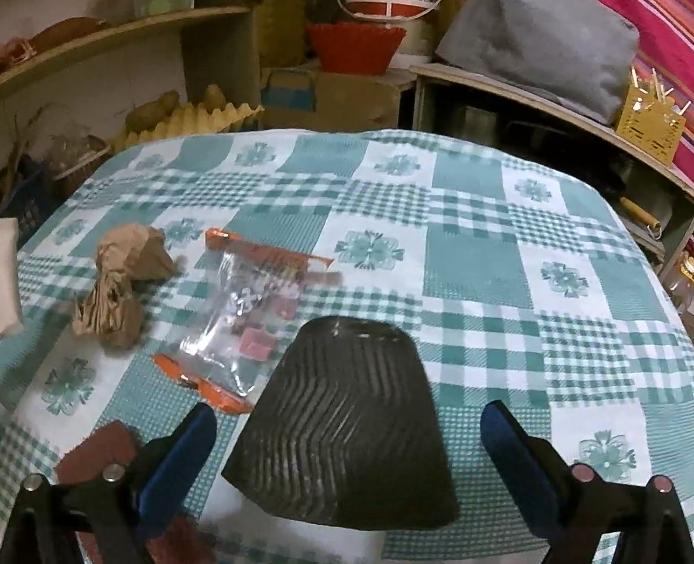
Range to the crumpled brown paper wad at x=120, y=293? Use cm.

Around 15.9 centimetres

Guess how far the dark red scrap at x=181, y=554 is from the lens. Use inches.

Around 3.5 inches

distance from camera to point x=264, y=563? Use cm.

Around 9.6 centimetres

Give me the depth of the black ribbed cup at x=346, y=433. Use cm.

Around 9.9 centimetres

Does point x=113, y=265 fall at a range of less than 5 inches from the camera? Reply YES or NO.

NO

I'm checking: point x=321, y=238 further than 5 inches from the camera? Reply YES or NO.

YES

